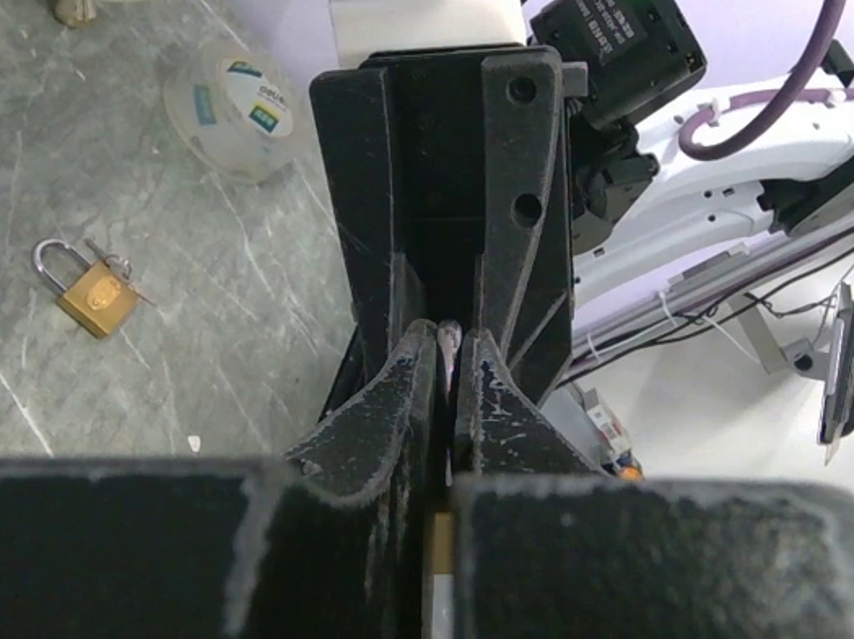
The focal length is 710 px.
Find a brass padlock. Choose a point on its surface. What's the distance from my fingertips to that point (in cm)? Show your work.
Where the fingertips would meet: at (457, 335), depth ≈ 14.9 cm
Brass padlock: at (98, 298), depth ≈ 38.4 cm
Ahead = object depth − fingertip depth = 38.4 − 14.9 = 23.5 cm
Right of the fingertips ≈ -20.7 cm
Down from the fingertips ≈ 0.7 cm
Total distance = √(ahead² + right² + down²) = √(23.5² + (-20.7)² + 0.7²) = 31.3 cm
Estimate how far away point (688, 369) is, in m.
1.17
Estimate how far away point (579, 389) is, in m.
1.02
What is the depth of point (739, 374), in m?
1.18
